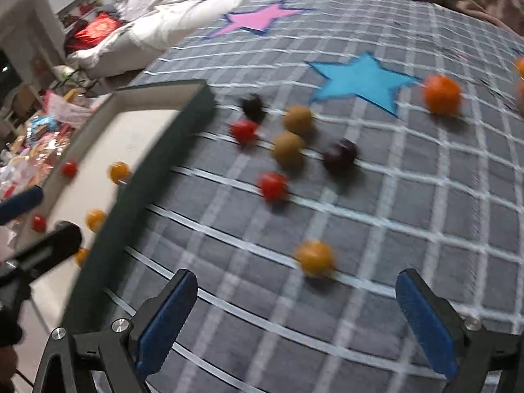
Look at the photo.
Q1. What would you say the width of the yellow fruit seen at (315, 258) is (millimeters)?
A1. Approximately 23 mm.

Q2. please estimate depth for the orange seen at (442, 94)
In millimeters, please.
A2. It's 178 mm away.

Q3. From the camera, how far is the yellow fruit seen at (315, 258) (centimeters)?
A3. Looks like 13.8 cm.

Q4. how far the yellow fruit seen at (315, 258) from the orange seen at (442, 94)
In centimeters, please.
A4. Just about 17.6 cm.

